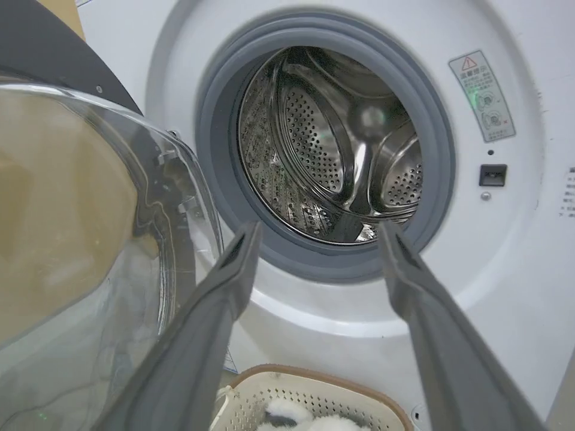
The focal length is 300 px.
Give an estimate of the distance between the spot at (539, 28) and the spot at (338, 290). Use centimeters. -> 35.3
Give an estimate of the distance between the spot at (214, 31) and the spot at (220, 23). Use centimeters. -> 1.2
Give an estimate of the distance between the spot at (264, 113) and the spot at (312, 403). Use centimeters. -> 62.0
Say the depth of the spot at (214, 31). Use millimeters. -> 337
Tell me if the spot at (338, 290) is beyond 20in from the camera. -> No.
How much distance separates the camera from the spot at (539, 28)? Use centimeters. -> 18.9
